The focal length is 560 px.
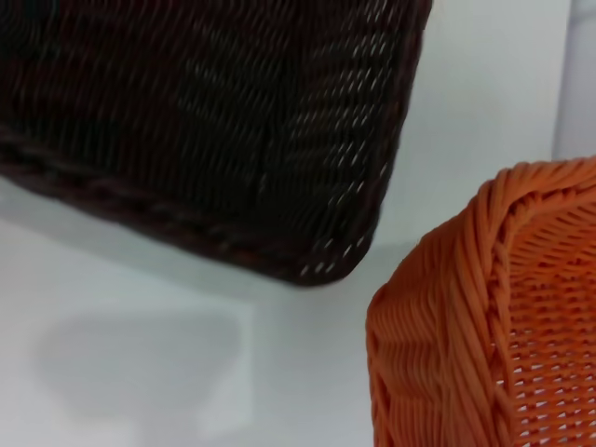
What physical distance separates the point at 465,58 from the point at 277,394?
0.32 m

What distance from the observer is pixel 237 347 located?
34.3cm

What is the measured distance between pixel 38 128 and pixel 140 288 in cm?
9.5

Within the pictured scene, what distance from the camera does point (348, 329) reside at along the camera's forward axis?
15.67 inches

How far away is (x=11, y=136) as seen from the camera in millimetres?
184

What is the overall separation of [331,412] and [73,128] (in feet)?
0.80

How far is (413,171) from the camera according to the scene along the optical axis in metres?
0.44

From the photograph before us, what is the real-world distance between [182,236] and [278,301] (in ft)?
0.50

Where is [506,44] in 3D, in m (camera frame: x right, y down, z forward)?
(0.184, -0.165, 0.518)

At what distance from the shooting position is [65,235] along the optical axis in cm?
28.6

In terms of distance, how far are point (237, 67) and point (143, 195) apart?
15.5 cm

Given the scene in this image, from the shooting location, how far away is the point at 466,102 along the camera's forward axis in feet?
1.58

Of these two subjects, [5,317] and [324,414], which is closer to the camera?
[5,317]

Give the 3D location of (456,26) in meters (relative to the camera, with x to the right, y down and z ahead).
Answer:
(0.128, -0.166, 0.476)

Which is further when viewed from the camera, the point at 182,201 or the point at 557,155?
the point at 557,155

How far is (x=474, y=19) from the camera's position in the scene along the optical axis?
49.1 cm

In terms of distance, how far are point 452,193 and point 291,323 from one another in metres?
0.19

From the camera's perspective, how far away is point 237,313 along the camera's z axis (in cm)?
34.3

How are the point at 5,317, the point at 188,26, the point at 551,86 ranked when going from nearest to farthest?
the point at 5,317 < the point at 188,26 < the point at 551,86

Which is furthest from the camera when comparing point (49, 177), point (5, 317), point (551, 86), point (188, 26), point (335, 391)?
point (551, 86)

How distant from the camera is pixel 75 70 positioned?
0.28 metres

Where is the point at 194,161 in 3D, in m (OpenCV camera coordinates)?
(-0.063, -0.036, 0.320)

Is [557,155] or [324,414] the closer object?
[324,414]
